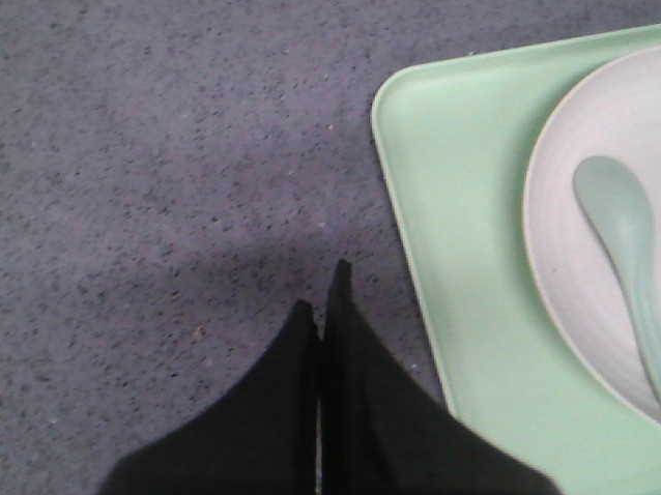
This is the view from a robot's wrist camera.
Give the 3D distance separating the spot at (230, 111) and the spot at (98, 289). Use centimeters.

12.6 cm

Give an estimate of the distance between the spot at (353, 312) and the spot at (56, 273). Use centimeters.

22.8 cm

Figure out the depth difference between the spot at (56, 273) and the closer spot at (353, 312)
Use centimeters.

16.7 cm

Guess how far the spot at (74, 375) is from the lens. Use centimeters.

27.1 cm

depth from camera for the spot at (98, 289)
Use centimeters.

28.0 cm

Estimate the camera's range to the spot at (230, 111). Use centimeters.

30.4 cm

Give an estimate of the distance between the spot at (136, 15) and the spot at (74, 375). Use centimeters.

21.6 cm

